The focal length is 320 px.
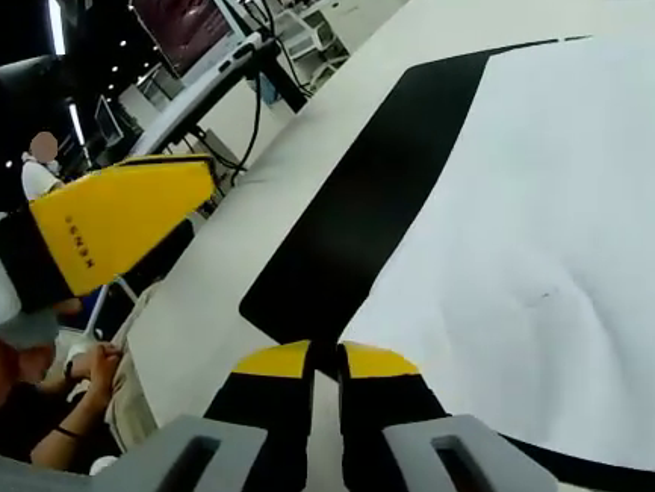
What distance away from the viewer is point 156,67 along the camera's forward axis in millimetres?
4300

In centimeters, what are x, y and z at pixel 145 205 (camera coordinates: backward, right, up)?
(-7.0, -4.5, 0.9)

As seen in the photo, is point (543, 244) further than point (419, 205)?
No

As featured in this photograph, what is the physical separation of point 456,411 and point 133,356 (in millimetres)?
320

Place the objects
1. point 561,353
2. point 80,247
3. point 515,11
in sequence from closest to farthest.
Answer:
point 80,247 < point 561,353 < point 515,11

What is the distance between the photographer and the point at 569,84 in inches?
6.03

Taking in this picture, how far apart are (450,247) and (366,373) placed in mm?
88

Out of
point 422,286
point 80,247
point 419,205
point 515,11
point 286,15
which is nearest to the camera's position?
point 80,247

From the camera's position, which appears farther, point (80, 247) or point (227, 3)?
point (227, 3)

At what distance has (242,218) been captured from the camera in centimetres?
32.8

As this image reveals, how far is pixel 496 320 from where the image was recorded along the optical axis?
0.378 ft

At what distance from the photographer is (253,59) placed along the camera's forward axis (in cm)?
32.2

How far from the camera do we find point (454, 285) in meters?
0.139

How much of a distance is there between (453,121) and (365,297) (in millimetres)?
149

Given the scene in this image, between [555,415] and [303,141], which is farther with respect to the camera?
[303,141]

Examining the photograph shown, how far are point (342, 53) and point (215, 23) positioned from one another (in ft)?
9.395

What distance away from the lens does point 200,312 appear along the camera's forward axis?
0.261m

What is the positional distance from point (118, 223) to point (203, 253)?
279mm

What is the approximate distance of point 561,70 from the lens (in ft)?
0.540

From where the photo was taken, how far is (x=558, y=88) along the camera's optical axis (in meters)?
0.158

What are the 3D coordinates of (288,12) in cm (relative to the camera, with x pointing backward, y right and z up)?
(-240.4, -36.3, 217.3)

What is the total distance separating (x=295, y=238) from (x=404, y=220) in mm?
91

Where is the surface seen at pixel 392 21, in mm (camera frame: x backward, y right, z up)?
(-533, 140, 458)
